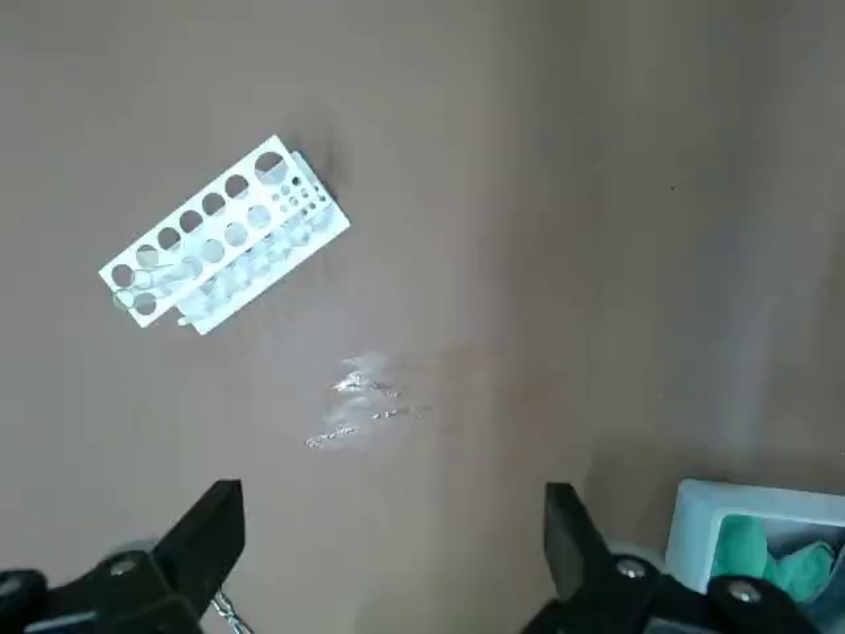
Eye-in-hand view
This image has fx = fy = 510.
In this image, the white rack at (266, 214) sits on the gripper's left.
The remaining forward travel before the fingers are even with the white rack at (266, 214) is 34.0 centimeters.
